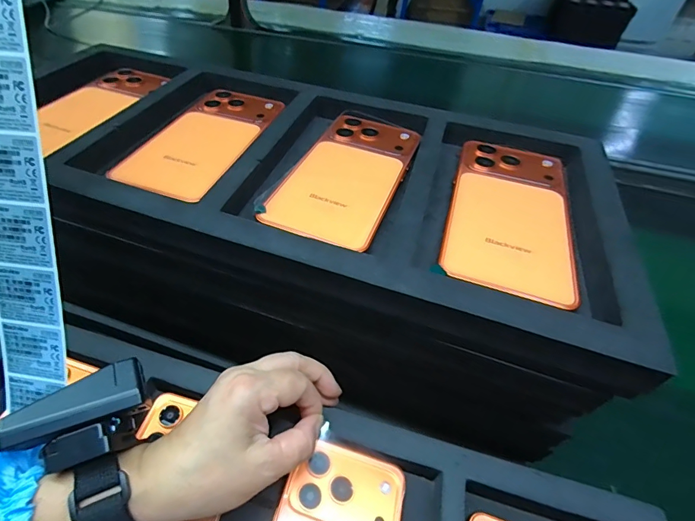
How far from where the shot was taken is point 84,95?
330 mm

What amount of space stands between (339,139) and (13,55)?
0.711 ft

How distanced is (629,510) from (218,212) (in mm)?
312

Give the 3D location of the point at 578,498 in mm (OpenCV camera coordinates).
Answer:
(143, 150, 266)

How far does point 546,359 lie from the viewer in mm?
210

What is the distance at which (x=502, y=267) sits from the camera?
0.791 ft

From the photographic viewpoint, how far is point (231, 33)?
3.696ft

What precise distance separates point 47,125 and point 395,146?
0.28 metres

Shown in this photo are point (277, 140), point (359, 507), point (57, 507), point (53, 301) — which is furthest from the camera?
point (277, 140)

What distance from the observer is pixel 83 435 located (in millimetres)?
185

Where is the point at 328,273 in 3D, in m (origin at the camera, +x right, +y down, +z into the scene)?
(-0.011, 0.007, 0.209)

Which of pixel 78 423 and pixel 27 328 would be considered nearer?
pixel 78 423

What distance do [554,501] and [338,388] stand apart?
0.490ft

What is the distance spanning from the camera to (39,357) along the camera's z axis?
223mm

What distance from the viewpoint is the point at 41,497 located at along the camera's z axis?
0.587 feet

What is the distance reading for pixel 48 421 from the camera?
0.18m

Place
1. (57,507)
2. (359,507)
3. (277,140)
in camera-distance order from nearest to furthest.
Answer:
(57,507), (359,507), (277,140)

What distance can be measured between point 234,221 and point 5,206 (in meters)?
0.12

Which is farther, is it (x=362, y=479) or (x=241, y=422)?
(x=362, y=479)

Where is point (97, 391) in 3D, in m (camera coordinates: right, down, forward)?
(-0.135, 0.071, 0.198)

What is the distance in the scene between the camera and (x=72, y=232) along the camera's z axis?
0.24 metres

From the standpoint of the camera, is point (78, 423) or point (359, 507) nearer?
point (78, 423)

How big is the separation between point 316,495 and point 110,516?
0.400 ft
